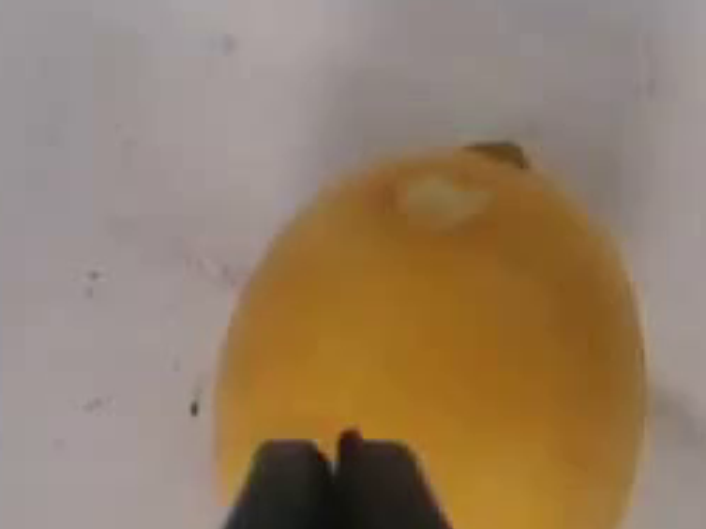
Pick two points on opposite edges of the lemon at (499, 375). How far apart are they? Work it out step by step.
True size: about 5.3 cm
Opposite edges: (254, 270), (644, 438)
Apparent size = sqrt((644 - 254)^2 + (438 - 270)^2) = 425 px
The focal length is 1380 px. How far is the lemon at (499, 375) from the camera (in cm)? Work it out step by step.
Distance = focal length * true size / apparent size = 1380 * 5.3 / 425 = 17.2 cm
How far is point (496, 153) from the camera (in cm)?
18.9
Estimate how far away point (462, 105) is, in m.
0.224
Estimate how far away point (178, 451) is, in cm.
21.2
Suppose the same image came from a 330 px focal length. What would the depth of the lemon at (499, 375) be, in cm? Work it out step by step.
Distance = focal length * true size / apparent size = 330 * 5.3 / 425 = 4.1 cm
